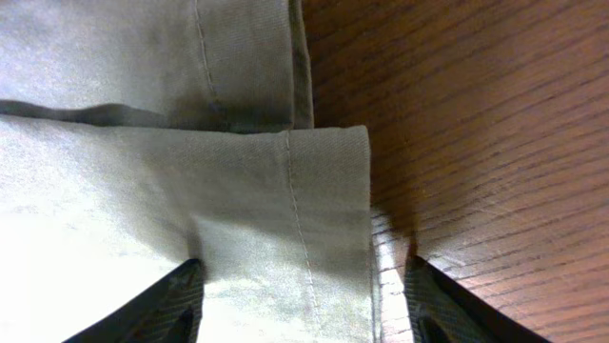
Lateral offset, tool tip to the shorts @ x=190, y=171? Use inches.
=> Close to 1.2 in to the left.
